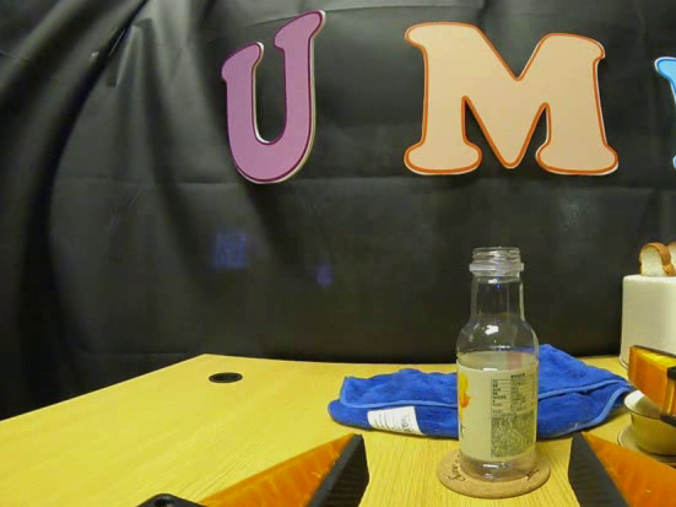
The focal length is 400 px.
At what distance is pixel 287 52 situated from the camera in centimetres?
53.3

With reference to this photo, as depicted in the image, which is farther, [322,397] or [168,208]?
[168,208]

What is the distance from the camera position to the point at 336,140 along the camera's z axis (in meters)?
0.613

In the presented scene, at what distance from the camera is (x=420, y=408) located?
14.29 inches

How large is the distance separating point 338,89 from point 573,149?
401 millimetres

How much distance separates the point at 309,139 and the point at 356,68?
0.191 metres

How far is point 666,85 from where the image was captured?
0.460 metres

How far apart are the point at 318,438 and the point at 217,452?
10.7cm

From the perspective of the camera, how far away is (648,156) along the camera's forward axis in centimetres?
47.9

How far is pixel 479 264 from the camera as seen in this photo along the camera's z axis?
0.250 m

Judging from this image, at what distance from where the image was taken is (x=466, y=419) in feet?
0.802

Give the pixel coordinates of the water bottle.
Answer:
(496,368)

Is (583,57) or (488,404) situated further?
(583,57)

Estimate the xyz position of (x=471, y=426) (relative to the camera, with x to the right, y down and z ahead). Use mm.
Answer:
(87, 140, 241)

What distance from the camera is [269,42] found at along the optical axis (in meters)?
0.603

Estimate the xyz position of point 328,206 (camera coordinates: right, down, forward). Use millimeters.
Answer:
(-18, -84, 627)

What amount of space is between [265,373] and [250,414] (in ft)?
0.578

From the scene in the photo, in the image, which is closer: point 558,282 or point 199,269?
point 558,282
